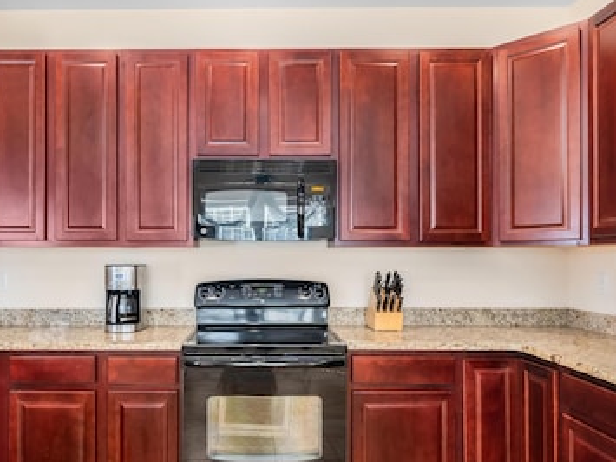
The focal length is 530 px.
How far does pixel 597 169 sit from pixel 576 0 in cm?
134

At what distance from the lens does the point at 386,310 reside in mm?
2897

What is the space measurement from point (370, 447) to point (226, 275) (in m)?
1.23

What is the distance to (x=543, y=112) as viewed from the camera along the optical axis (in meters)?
2.68

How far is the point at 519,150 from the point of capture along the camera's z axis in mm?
2741

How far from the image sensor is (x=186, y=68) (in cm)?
276

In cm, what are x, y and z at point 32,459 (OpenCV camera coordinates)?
(-130, 107, 230)

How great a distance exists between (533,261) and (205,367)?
6.66ft

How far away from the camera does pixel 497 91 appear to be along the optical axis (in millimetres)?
2839

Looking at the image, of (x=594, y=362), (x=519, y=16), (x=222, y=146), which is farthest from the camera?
(x=519, y=16)

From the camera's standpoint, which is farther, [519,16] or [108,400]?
[519,16]

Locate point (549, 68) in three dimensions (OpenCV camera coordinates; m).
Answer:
(1.12, -0.76, 2.67)

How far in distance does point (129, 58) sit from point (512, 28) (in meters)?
2.22

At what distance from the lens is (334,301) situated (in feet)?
10.1

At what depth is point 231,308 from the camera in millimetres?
2772

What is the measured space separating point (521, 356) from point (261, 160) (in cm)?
157

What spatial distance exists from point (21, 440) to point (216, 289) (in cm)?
119

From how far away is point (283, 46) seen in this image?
10.3 feet

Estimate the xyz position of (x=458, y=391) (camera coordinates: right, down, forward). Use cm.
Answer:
(70, 76, 252)

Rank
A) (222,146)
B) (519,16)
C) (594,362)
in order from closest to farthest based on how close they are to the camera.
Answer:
(594,362), (222,146), (519,16)

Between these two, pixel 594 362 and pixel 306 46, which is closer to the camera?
pixel 594 362

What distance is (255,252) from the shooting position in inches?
121
